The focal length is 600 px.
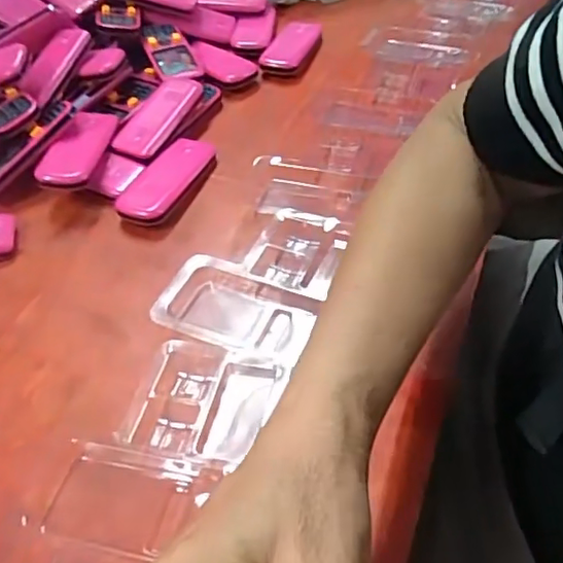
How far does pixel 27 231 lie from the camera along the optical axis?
48.8cm

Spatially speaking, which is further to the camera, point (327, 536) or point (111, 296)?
point (111, 296)

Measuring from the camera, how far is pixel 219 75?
0.584 metres

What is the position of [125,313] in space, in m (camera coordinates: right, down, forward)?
(-0.110, 0.020, 0.435)

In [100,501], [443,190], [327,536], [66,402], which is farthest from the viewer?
[66,402]

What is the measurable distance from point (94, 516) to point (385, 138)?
36.1 cm

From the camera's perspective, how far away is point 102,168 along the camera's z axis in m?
0.505

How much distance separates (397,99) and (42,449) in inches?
16.34

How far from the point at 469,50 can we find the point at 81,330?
47.5 cm

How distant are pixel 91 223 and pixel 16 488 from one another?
21.0 cm

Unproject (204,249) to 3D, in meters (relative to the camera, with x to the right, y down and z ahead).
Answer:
(-0.060, -0.027, 0.471)

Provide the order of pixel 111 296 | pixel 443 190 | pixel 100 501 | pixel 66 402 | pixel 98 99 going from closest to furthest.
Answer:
1. pixel 443 190
2. pixel 100 501
3. pixel 66 402
4. pixel 111 296
5. pixel 98 99

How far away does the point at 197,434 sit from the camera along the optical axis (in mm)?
371

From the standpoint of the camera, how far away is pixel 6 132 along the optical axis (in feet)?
1.590

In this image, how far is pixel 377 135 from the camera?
1.719 feet

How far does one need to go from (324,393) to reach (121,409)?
202 millimetres

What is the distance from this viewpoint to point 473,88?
1.013 ft

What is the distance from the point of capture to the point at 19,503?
35.4 cm

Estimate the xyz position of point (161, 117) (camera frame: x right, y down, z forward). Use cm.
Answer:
(-10.8, -14.8, 52.7)

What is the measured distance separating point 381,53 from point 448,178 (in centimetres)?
37.2

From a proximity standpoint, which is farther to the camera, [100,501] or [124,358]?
[124,358]

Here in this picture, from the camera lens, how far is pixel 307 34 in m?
0.632

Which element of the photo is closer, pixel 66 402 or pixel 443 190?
pixel 443 190
